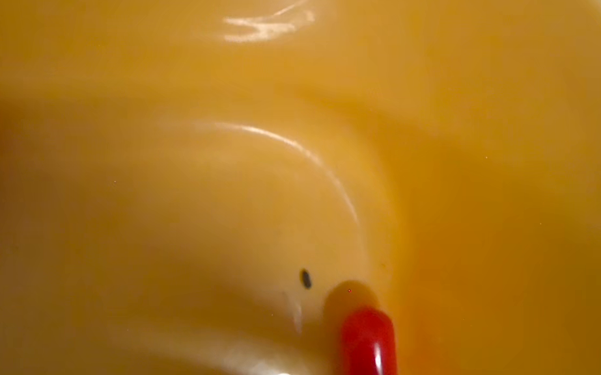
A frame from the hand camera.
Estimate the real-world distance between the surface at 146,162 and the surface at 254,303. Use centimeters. 3.3
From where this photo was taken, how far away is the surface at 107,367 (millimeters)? 82
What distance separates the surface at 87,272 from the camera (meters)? 0.080
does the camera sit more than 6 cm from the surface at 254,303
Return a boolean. true
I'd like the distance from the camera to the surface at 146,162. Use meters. 0.082
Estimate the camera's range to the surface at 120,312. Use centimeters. 8.2
